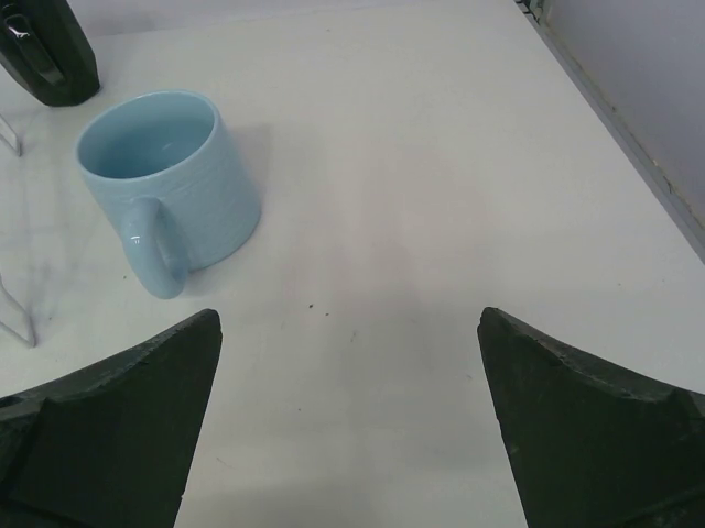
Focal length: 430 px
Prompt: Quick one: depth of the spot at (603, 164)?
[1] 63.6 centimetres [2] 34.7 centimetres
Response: 2

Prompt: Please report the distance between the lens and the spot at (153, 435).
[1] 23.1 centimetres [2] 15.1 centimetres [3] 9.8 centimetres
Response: 3

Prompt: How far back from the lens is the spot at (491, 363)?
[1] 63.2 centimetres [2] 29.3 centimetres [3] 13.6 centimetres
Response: 3

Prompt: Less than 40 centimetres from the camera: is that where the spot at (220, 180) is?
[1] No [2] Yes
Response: 2

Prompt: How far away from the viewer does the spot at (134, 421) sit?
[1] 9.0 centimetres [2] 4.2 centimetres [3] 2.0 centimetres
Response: 1

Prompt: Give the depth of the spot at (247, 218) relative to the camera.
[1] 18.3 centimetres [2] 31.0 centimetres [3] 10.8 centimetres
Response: 2

